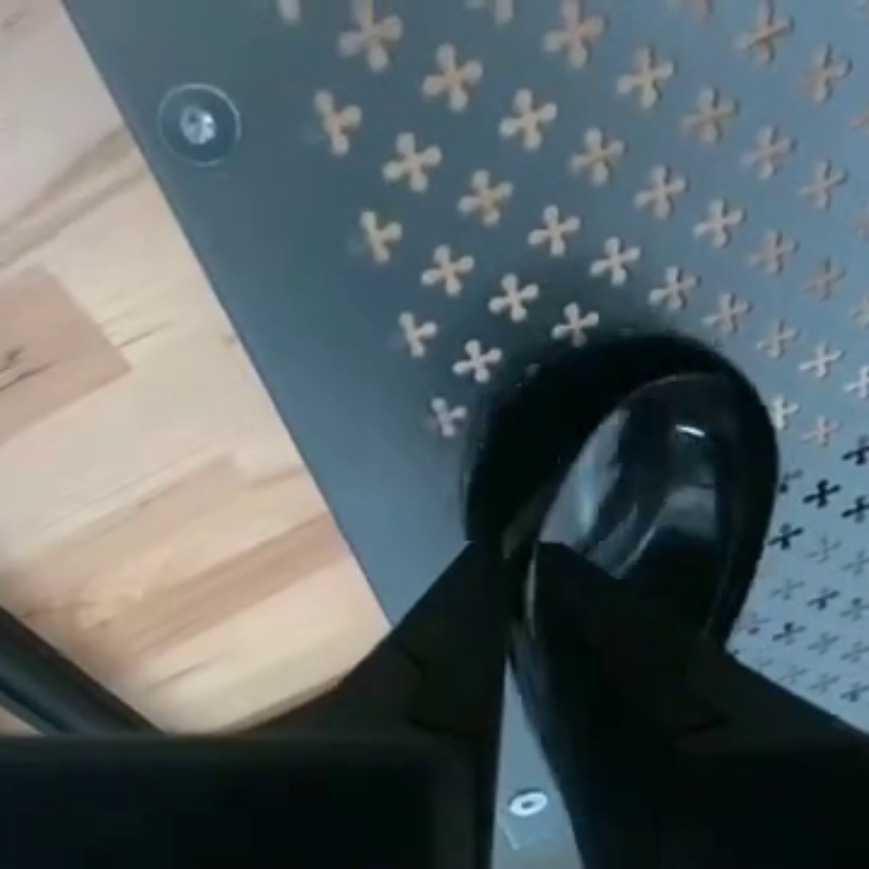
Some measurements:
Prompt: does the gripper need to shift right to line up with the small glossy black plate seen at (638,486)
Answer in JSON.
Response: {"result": true}

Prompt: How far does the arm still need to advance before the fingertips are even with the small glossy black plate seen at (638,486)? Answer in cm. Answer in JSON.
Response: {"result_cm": 2.1}

